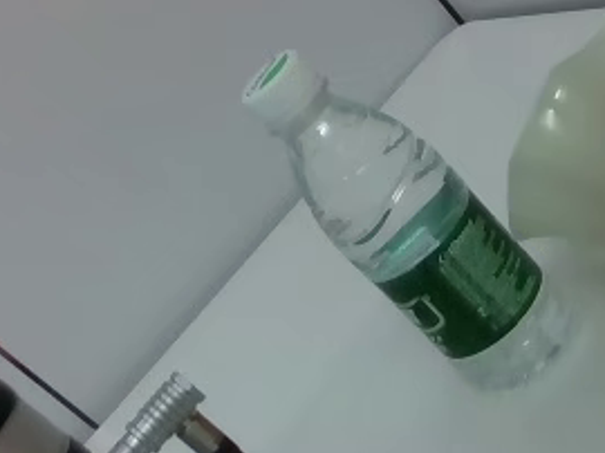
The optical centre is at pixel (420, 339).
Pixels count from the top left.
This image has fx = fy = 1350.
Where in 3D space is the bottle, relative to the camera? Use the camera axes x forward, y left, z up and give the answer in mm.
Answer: (576, -4, 44)
